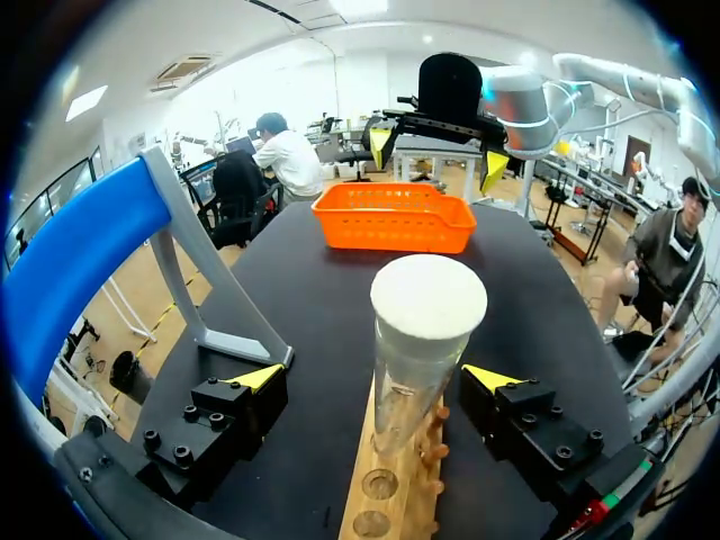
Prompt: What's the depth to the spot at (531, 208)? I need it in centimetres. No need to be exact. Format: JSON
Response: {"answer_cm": 207}

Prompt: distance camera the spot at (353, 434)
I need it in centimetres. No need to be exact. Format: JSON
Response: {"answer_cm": 20}

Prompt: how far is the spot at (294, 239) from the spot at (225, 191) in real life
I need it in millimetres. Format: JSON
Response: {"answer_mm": 936}

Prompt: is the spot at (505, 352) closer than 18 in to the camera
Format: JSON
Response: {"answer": true}

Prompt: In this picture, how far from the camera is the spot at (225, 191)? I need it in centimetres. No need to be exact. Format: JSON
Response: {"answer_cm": 107}

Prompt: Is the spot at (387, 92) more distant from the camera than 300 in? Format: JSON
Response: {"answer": false}

